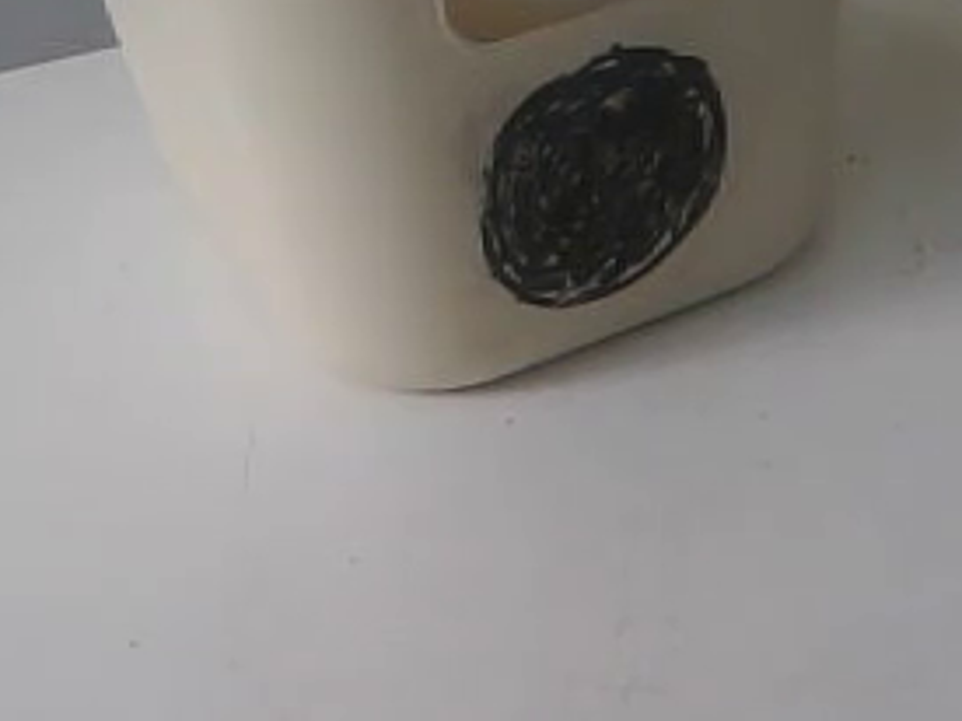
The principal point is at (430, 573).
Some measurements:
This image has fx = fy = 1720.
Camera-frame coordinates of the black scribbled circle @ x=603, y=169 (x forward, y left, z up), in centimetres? (42.0, -4.2, 9.8)
